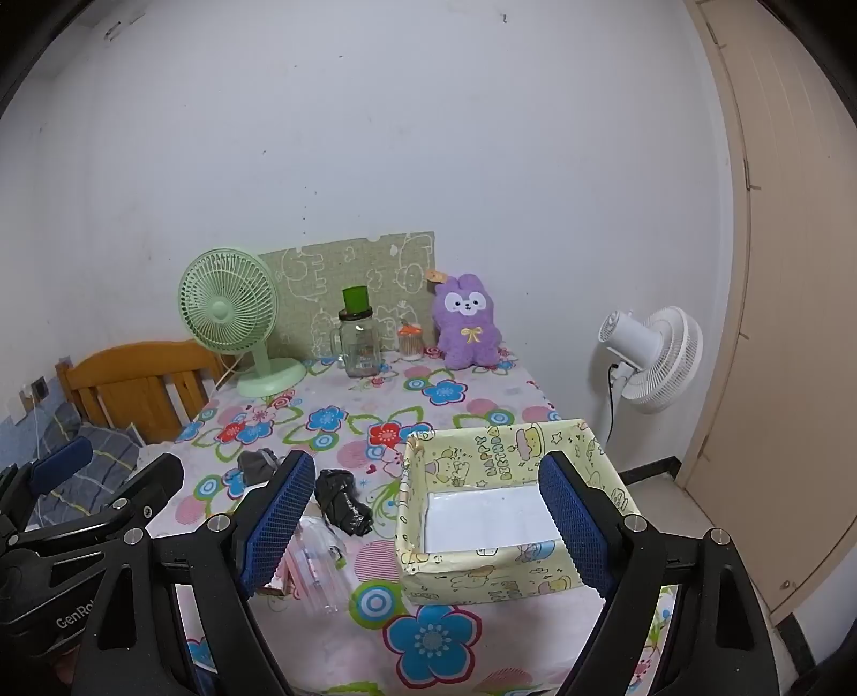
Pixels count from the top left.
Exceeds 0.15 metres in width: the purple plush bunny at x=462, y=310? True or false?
false

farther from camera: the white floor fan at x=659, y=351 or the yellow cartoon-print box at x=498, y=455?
The white floor fan is further away.

